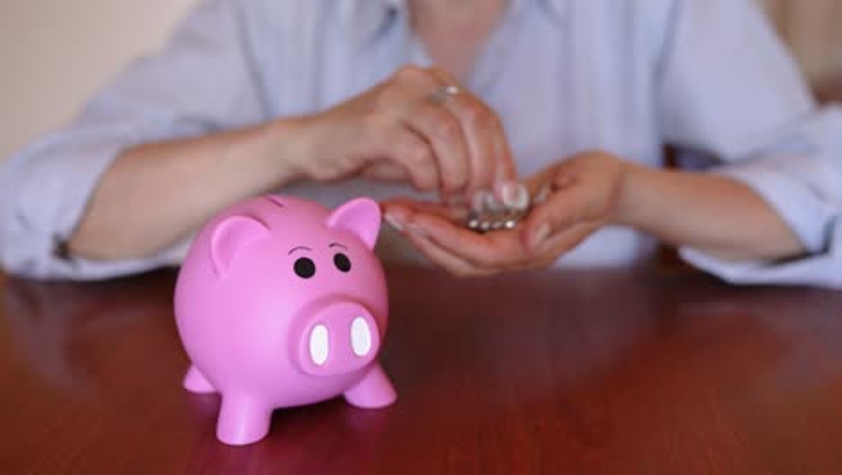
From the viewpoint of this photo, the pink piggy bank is 54.4 centimetres away.
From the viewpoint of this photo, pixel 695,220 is 77.0 centimetres away.
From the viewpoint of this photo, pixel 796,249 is 79.4 centimetres away.
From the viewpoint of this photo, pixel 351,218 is 58.3 centimetres away.
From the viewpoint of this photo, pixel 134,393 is 60.9 centimetres away.
